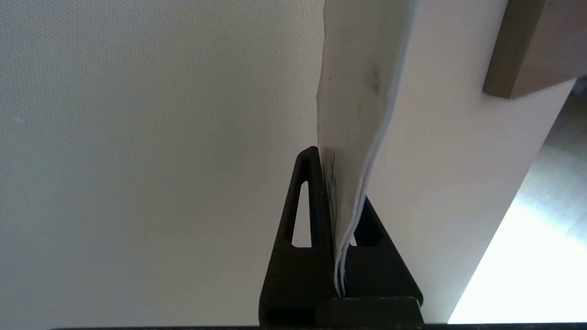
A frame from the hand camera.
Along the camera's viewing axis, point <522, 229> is 40.6 inches out.
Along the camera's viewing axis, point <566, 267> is 36.3 inches out.
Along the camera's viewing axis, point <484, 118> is 9.0 inches out.
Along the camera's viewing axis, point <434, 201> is 11.0 inches out.
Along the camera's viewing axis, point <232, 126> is 6.2 inches out.
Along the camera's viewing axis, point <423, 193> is 10.4 inches out.
